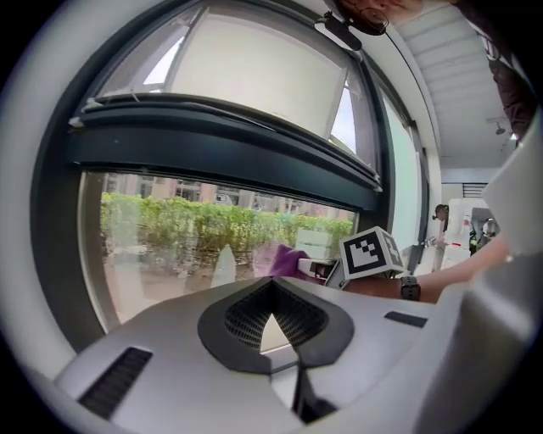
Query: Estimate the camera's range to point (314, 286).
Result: 8.7cm.
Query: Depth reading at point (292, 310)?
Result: 7.7cm.
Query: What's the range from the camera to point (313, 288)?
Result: 8.3cm.
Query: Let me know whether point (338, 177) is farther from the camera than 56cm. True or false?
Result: False.
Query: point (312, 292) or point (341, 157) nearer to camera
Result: Point (312, 292).
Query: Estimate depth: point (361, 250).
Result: 15.8cm.
